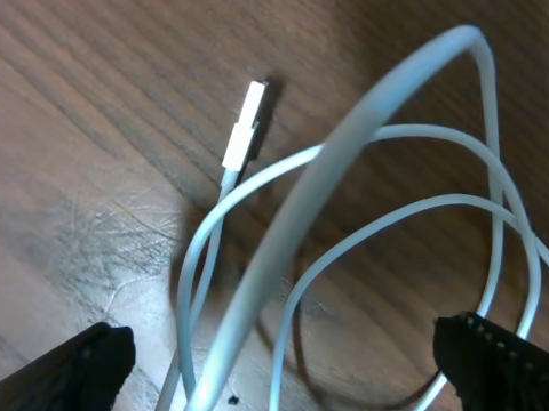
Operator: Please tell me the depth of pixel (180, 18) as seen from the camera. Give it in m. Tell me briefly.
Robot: That's 0.116 metres.
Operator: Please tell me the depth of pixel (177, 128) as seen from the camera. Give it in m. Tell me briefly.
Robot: That's 0.119 metres.
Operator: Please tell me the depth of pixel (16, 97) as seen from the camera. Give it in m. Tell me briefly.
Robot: That's 0.119 metres.
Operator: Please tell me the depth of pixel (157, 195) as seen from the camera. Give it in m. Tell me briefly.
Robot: That's 0.121 metres.
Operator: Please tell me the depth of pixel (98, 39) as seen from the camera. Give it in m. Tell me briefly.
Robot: That's 0.117 metres.
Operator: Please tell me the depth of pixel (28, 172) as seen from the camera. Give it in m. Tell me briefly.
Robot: That's 0.121 metres.
